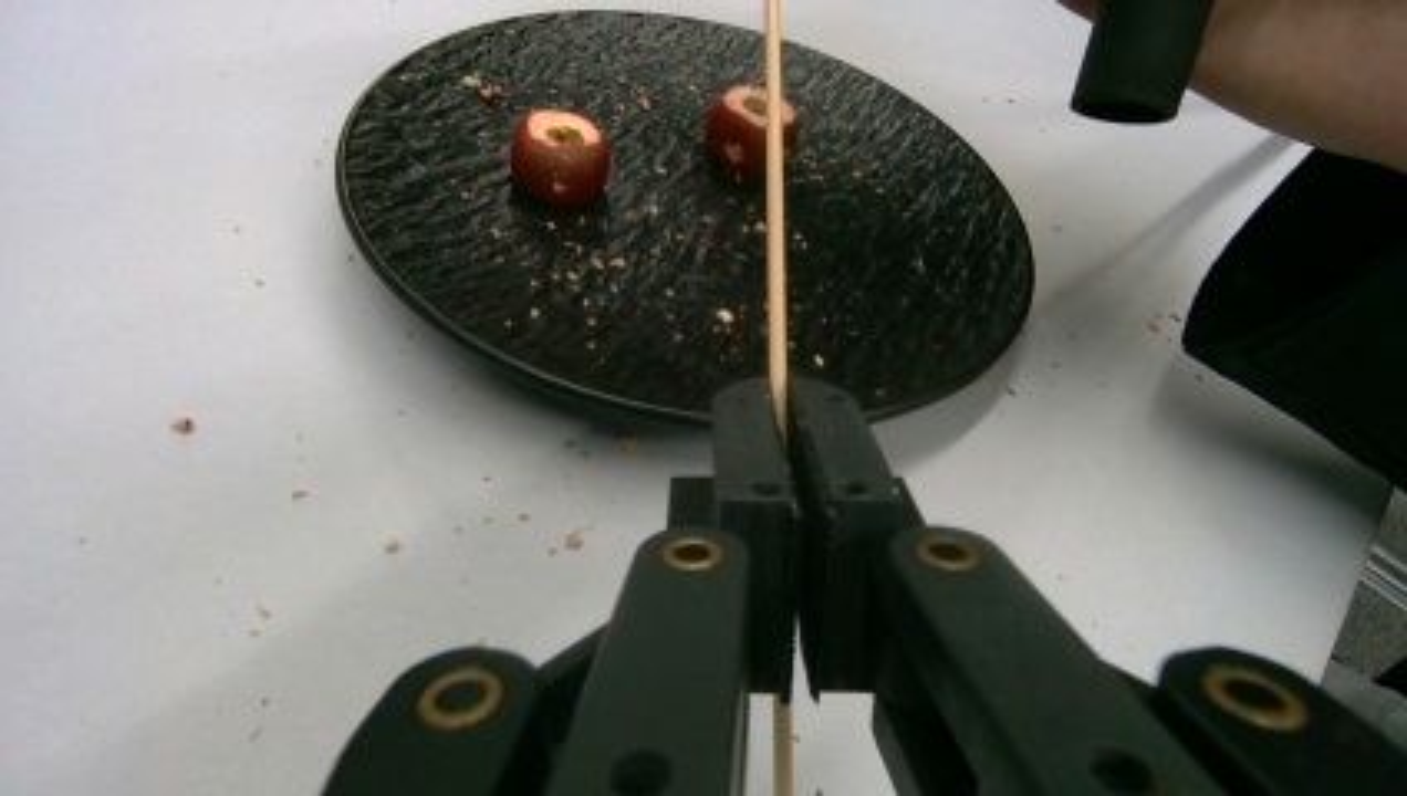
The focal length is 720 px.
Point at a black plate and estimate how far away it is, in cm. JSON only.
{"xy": [592, 296], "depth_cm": 19.0}
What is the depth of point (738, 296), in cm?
20.4
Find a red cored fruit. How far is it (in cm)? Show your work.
Position in the image: (559, 157)
Edges: (512, 159), (608, 159)
Size in pixels = 608 − 512 = 96 px
Actual size ≈ 2.8 cm
Depth = focal length × actual size ÷ size in pixels = 720 × 2.8 ÷ 96 = 21.0 cm
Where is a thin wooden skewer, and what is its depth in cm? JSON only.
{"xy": [778, 393], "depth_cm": 10.7}
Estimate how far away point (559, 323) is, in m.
0.18
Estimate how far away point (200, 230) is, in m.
0.20
